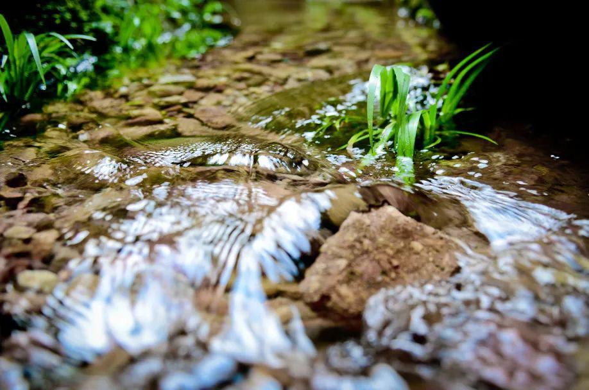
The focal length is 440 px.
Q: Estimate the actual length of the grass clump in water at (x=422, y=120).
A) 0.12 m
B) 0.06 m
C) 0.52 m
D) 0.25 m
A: D)
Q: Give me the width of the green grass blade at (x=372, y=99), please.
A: 0.01 m
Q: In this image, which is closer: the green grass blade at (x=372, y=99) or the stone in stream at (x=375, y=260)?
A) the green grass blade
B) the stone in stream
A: B)
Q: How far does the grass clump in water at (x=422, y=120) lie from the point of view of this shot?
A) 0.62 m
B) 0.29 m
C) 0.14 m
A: A)
